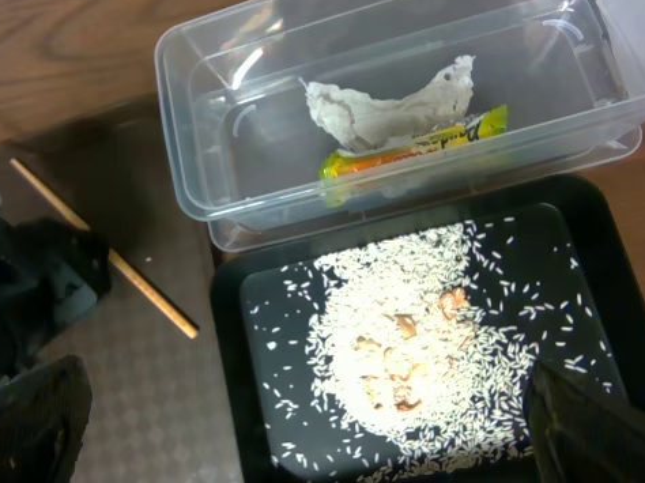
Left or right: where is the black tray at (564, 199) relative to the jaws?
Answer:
right
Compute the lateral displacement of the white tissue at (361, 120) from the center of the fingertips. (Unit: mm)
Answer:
43 millimetres to the right
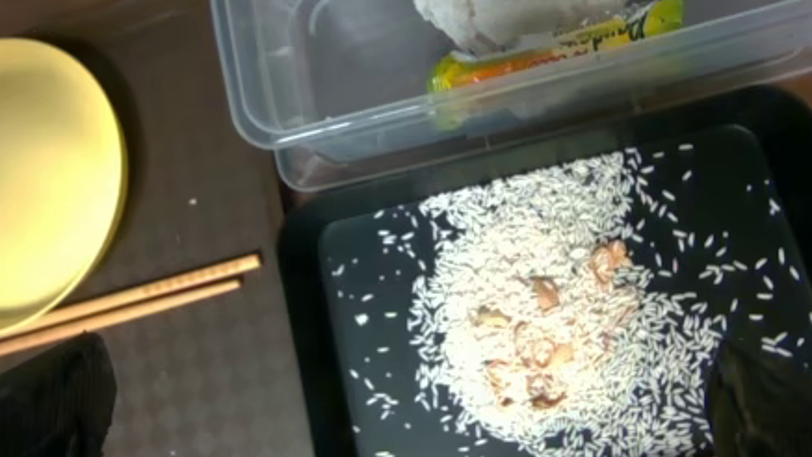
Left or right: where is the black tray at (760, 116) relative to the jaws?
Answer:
right
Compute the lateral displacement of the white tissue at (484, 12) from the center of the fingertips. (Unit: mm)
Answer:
43 millimetres to the right
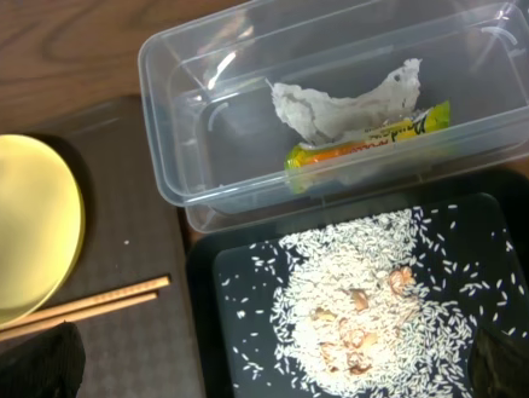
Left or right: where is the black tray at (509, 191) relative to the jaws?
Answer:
right
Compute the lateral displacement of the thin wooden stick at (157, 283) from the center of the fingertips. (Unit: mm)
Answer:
103 millimetres to the left
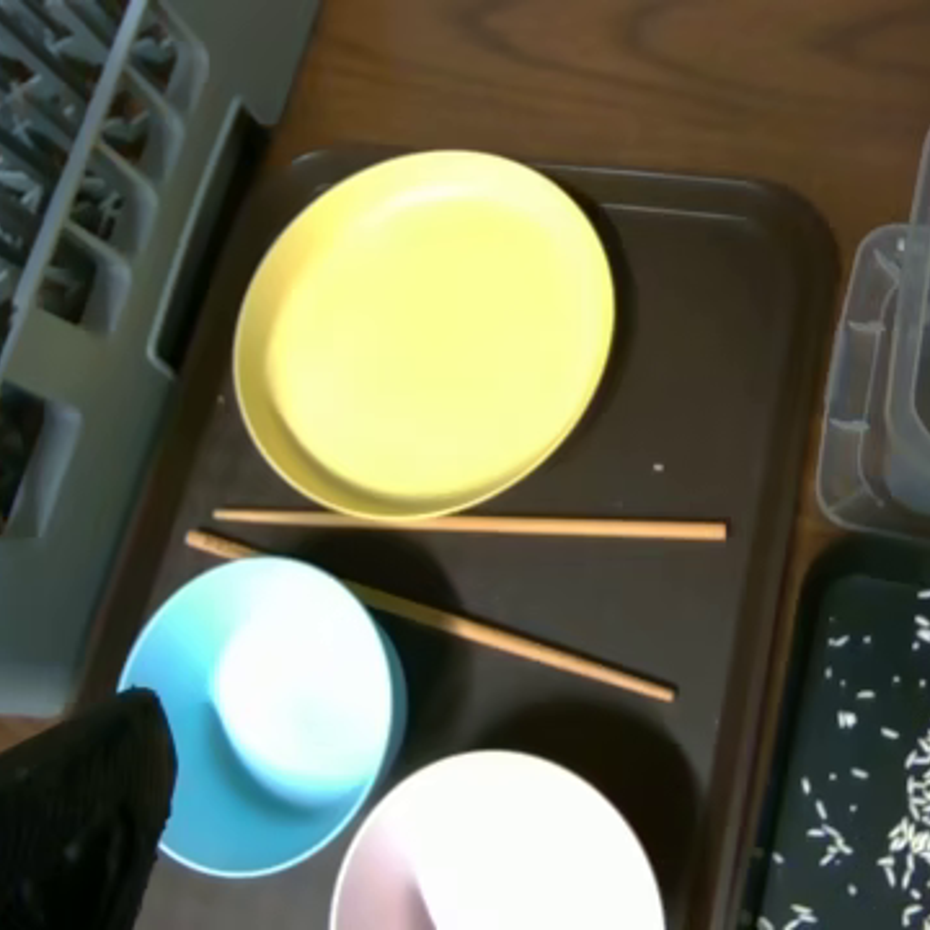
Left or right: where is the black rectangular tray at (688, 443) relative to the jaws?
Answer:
right
